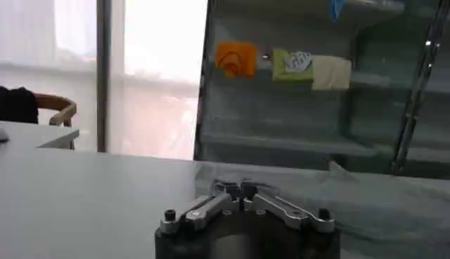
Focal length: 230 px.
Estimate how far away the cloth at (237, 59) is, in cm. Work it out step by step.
Physical span ~ 17.6 cm
Edges: (216, 58), (255, 60)
Span in the image = sqrt((255 - 216)**2 + (60 - 58)**2) = 39 px
Distance = focal length * physical span / span in the image = 230 * 17.6 / 39 = 103.8 cm
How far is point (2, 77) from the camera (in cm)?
158.7
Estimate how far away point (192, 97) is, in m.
1.620
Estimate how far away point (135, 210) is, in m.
0.338
